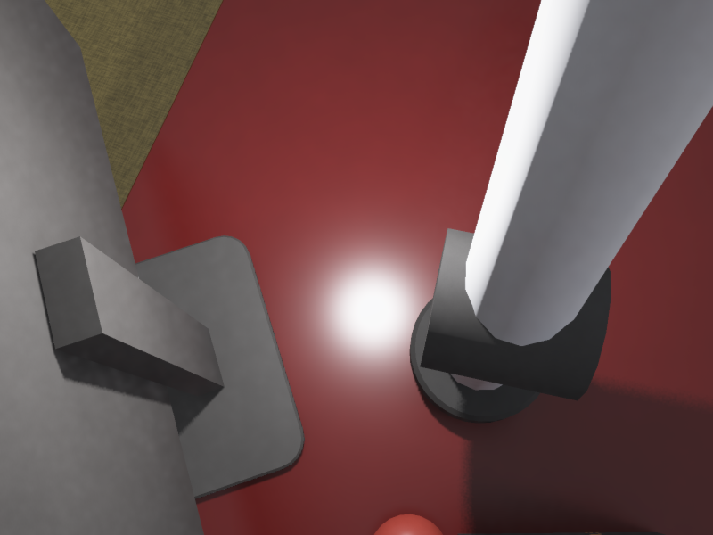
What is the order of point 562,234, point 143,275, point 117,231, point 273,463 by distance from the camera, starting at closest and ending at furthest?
1. point 562,234
2. point 117,231
3. point 273,463
4. point 143,275

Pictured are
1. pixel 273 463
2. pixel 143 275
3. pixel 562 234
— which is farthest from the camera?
pixel 143 275

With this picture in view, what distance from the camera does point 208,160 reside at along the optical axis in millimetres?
688

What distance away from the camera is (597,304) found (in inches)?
15.87

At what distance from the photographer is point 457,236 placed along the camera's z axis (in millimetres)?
434

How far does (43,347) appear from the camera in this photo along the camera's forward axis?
34.7 cm

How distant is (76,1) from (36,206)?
4.480 feet

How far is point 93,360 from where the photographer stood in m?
0.40

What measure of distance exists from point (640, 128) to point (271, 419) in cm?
44.3

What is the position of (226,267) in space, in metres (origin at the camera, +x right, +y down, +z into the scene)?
(-0.120, 0.000, 0.647)

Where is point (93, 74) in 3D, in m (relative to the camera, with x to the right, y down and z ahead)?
(-0.567, -0.416, 1.511)

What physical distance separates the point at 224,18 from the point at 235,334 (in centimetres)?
33.6

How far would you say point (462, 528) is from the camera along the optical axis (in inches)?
23.10

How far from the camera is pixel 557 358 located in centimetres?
40.5

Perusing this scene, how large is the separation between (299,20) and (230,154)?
0.16 metres

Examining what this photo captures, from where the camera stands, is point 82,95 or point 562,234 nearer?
point 562,234

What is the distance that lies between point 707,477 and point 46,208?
1.802 feet

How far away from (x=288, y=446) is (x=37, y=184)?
1.002 feet

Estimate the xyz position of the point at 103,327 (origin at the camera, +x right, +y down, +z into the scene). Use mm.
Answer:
(-131, 31, 362)

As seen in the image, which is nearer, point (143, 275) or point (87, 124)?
point (87, 124)

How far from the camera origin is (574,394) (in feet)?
1.40

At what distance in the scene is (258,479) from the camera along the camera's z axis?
60.5 centimetres

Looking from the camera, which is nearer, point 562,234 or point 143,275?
point 562,234
